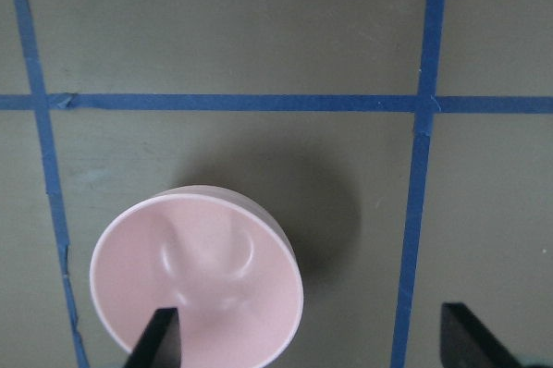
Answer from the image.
1. The bowl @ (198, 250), left of the hand or right of it?
Left.
2. What's the along-axis gap between the gripper tips and the bowl? In cm, please.
About 12.5 cm.
